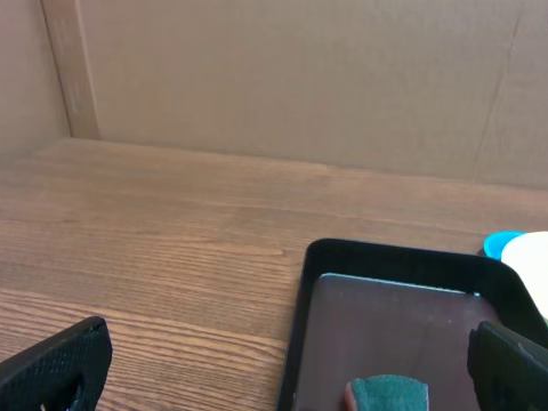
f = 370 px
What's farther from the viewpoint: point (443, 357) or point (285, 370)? point (443, 357)
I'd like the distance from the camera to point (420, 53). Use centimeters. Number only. 51.2
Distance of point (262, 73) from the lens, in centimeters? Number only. 57.6
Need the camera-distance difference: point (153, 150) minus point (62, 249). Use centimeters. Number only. 25.3
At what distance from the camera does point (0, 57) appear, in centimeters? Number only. 57.9
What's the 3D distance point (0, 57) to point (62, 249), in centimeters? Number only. 37.4
